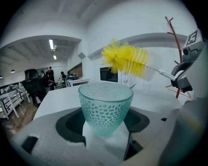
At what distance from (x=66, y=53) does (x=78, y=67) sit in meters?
2.800

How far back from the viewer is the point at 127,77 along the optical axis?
0.395m

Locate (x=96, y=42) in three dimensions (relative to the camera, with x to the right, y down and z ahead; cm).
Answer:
(-18.9, -106.3, 108.0)

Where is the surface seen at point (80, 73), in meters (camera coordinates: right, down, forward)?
(-1.240, -0.543, 2.463)

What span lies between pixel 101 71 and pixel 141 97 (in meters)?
0.499

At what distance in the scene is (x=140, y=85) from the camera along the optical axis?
557mm

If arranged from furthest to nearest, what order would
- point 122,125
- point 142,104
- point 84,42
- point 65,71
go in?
point 65,71 > point 84,42 > point 142,104 > point 122,125

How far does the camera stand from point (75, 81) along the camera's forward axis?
1.133 m

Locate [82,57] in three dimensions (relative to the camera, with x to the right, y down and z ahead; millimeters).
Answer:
(-780, -927, 1613)

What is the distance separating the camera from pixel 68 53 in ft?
11.712

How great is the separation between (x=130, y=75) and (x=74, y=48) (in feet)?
12.543

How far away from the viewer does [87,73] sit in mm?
1575

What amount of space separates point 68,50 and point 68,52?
42.2cm

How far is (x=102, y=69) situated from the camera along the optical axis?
59.8cm

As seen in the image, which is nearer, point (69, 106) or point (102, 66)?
point (69, 106)

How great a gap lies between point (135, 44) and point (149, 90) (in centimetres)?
79.9

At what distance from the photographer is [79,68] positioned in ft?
8.178

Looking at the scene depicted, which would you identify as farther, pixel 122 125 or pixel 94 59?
pixel 94 59

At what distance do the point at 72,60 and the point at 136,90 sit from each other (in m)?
4.321

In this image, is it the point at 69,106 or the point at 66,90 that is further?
the point at 66,90

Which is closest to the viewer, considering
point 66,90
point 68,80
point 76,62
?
point 66,90

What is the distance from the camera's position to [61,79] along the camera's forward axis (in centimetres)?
292.5

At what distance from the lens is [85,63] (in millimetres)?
1546
